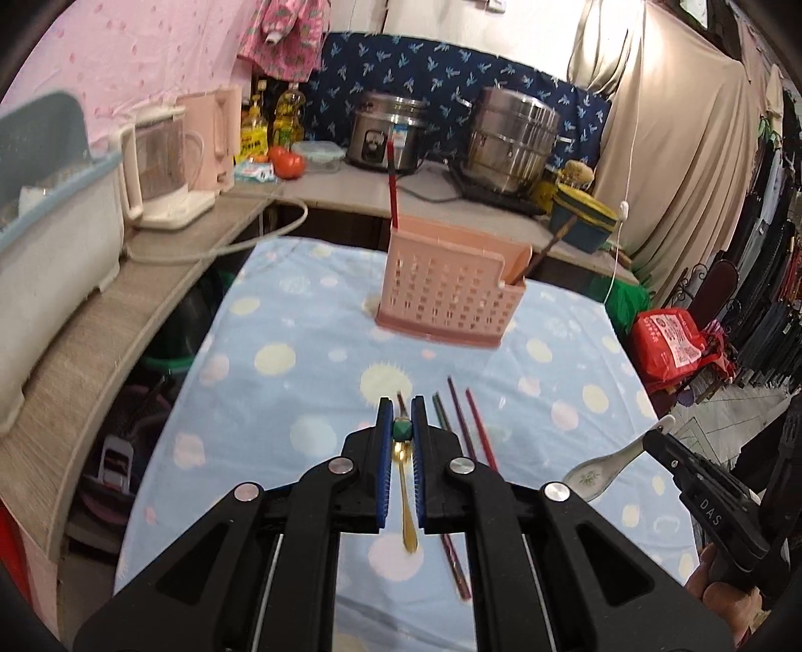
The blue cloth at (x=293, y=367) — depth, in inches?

The blue cloth at (x=293, y=367) lies at roughly 14.0 inches from the camera.

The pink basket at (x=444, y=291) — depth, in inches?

The pink basket at (x=444, y=291) lies at roughly 15.1 inches from the camera.

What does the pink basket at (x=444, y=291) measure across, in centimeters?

The pink basket at (x=444, y=291) is roughly 18.1 centimeters across.

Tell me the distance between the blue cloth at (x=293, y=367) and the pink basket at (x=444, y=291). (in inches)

Between the blue cloth at (x=293, y=367) and the pink basket at (x=444, y=291), the distance is 8.2 inches.

